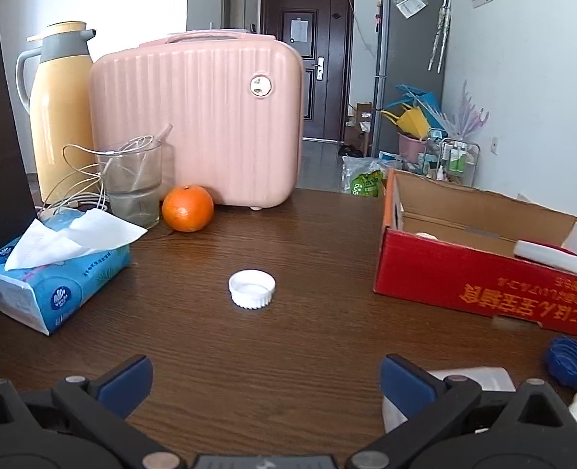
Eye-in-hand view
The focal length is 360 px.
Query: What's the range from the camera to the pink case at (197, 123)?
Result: 440 millimeters.
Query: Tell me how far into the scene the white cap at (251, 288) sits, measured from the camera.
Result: 316 millimeters.
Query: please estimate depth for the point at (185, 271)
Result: 355 millimeters.
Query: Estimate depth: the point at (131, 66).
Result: 406 millimeters.
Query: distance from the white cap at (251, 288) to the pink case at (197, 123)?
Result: 244 millimeters.
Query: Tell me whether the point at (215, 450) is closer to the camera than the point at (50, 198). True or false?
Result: True.
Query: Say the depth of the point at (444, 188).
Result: 488 millimeters.
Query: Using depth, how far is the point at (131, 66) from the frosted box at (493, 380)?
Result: 511 millimeters.
